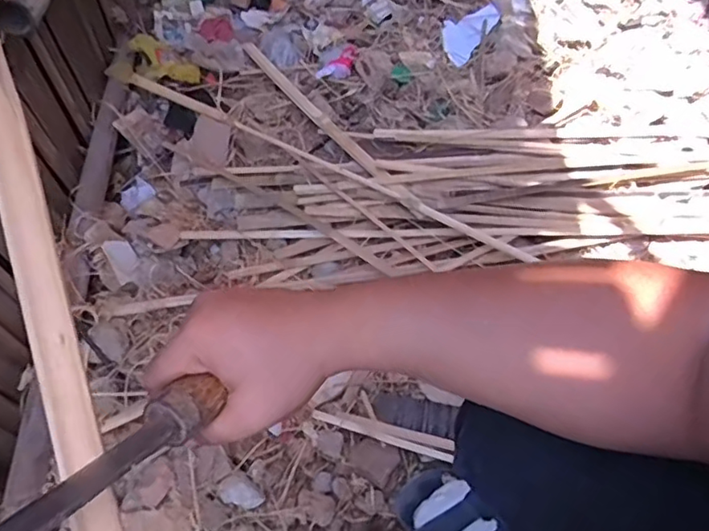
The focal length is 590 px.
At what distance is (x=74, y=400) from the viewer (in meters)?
0.309

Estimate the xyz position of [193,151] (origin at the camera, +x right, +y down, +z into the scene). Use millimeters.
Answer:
(-264, -187, 941)

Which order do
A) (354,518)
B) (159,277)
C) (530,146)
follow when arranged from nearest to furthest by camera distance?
(354,518), (159,277), (530,146)

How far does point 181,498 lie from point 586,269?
0.541 meters

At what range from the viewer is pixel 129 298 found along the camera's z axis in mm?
837

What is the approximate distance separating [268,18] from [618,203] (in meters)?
0.752

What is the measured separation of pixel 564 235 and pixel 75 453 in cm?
75.4

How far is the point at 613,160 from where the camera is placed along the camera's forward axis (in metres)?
0.939

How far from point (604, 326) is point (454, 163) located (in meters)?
0.651

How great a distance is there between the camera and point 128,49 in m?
1.115

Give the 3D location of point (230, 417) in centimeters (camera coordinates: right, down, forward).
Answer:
(-7.2, 8.8, 33.8)

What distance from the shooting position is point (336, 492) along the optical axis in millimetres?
735

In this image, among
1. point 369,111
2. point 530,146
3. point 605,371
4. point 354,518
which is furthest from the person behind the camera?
point 369,111

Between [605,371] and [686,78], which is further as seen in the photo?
[686,78]

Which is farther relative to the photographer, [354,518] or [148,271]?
[148,271]

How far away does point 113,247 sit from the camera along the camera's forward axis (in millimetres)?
844

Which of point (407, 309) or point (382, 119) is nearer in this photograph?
point (407, 309)

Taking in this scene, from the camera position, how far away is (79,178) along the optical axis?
919mm

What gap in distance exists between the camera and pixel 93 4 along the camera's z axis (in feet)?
3.536

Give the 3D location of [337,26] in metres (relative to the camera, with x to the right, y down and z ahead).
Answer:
(-0.035, -0.482, 1.162)

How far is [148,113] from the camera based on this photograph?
1.046m

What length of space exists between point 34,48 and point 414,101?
61.7 centimetres

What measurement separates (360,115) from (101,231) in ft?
1.609
